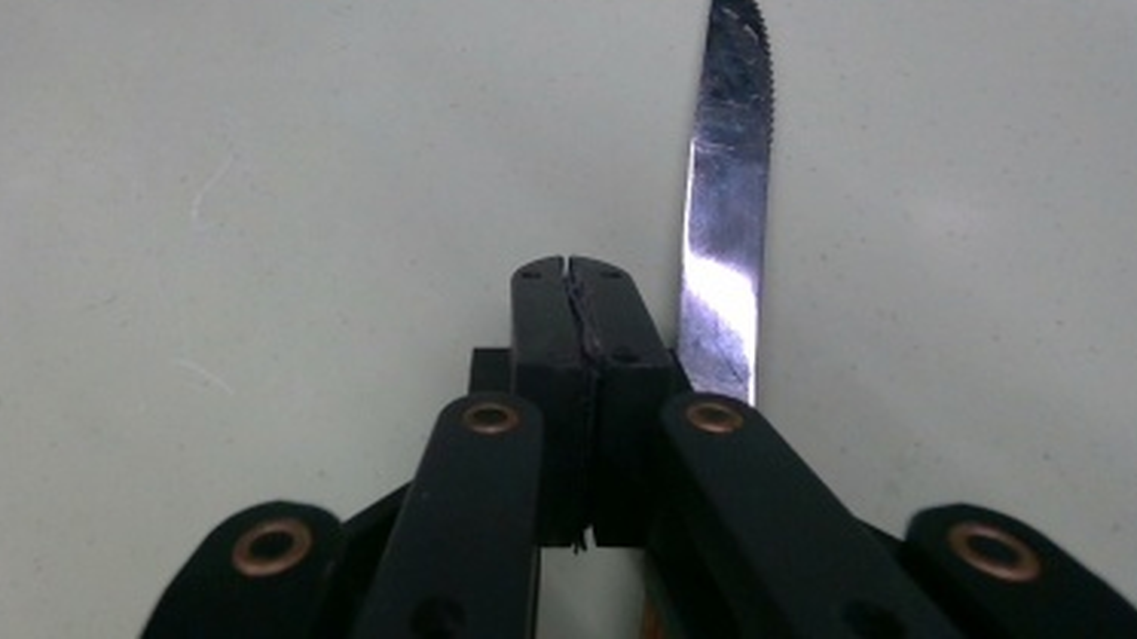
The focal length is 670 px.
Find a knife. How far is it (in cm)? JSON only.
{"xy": [732, 105], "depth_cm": 13.8}
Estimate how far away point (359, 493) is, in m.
0.113
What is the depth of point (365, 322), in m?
0.126
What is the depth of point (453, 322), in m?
0.124
